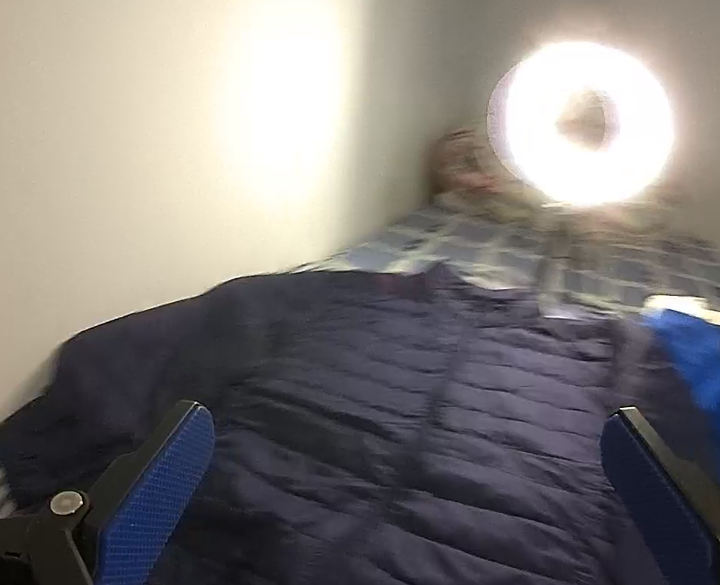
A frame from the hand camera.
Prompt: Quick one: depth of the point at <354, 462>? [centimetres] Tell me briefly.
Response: Roughly 41.5 cm from the viewpoint.

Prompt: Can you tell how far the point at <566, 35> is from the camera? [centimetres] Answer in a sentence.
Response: I'd estimate 132.9 cm.

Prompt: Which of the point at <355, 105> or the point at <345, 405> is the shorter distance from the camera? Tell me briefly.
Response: The point at <345, 405>, I think.

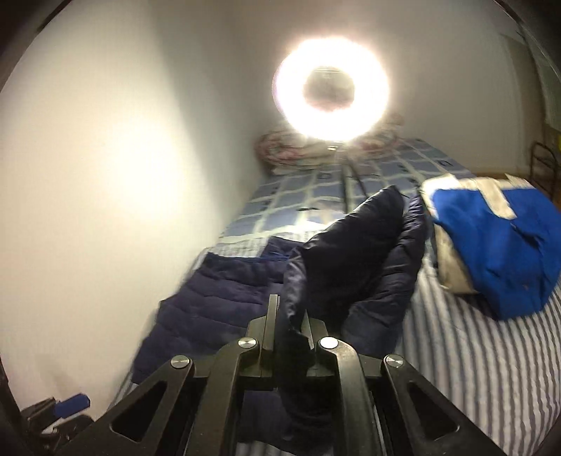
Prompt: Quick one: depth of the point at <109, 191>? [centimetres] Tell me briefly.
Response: Roughly 36.9 cm from the viewpoint.

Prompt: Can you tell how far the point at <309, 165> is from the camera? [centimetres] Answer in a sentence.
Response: I'd estimate 104.7 cm.

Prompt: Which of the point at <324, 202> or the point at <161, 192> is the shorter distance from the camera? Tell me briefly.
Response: The point at <161, 192>, I think.

